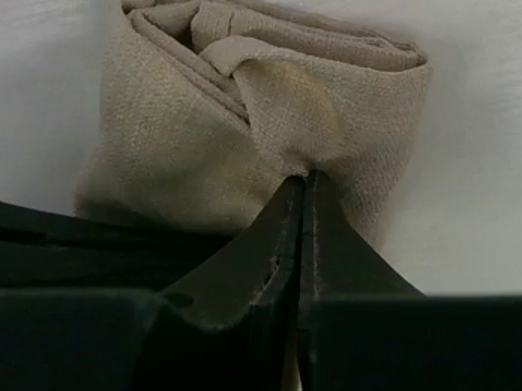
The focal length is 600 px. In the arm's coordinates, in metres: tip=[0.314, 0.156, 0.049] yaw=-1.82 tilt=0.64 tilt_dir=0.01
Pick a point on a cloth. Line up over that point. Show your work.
Cloth: pixel (233, 95)
Where the gripper would land: (326, 159)
Gap right in the image ≈ -0.019 m
Gap up in the image ≈ 0.024 m
Image right, in the arm's axes = (cos(yaw), sin(yaw)) = (cos(-1.82), sin(-1.82)) = (-0.247, -0.969)
Image up, in the arm's axes = (-sin(yaw), cos(yaw)) = (0.969, -0.247)
Move = gap right × image right + gap up × image up = -0.019 × (-0.247, -0.969) + 0.024 × (0.969, -0.247) = (0.028, 0.012) m
Target = tip + move = (0.314, 0.156) + (0.028, 0.012) = (0.342, 0.168) m
Distance to move = √(0.028² + 0.012²) = 0.030 m
Already lined up (within 0.02 m)? 0.030 ≥ 0.02, so no
